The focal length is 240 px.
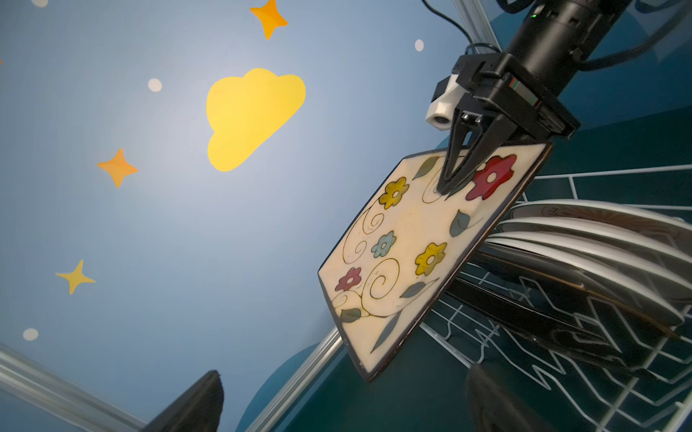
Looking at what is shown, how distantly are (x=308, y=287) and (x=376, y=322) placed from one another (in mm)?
401

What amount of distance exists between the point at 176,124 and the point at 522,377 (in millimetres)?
704

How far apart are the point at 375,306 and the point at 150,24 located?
1.965 feet

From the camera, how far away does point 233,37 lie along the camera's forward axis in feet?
1.556

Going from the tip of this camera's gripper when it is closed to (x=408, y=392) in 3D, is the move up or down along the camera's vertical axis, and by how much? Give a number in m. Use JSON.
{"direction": "down", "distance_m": 0.208}

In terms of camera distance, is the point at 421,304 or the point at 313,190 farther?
the point at 313,190

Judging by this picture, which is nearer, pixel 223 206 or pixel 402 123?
pixel 223 206

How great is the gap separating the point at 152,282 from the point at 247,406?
0.342 metres

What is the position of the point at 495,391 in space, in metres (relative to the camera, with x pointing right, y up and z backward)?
(0.049, -0.045, -0.077)

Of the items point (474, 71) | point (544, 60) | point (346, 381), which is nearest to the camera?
point (544, 60)

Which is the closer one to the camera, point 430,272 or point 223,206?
point 430,272

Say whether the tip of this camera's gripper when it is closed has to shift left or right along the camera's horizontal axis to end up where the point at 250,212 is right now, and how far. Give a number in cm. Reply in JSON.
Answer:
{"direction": "left", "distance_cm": 19.5}

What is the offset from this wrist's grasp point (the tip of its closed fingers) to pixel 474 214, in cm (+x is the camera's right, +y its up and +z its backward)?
(10.4, 6.9, -9.3)

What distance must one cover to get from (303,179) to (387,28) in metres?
0.387

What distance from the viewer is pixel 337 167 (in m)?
0.571

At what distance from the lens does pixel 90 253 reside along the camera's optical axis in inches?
17.58

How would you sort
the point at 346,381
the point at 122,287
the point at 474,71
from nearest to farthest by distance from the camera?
the point at 474,71 < the point at 122,287 < the point at 346,381

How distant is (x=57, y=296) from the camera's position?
1.436 ft

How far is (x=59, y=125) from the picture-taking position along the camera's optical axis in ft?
1.358

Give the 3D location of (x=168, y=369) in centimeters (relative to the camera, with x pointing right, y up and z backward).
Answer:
(-36.4, -25.4, -51.3)

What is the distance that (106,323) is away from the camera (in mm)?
467

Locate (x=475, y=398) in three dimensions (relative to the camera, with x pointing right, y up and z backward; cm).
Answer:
(4.6, -5.0, -8.3)

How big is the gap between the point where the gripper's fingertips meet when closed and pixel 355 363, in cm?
10.6

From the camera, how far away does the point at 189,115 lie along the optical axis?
46.8 centimetres

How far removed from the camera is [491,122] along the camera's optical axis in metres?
0.200

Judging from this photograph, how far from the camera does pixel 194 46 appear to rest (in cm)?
45.7

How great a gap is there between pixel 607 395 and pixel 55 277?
84.4 cm
